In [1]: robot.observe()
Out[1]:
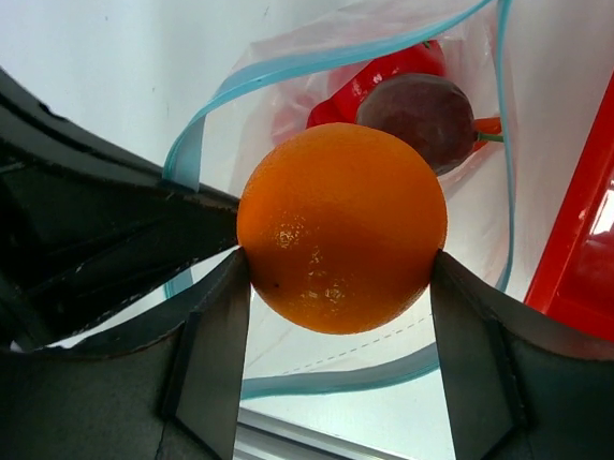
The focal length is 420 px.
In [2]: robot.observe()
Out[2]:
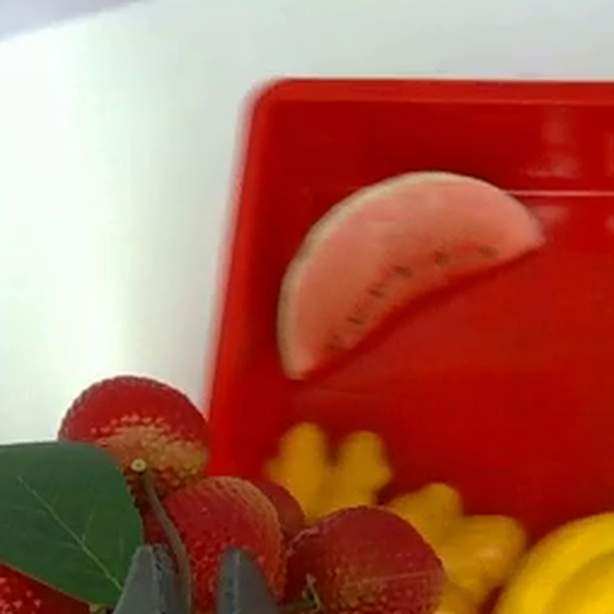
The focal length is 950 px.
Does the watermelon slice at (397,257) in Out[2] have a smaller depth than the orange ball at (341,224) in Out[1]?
No
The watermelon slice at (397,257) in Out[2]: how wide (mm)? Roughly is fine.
64
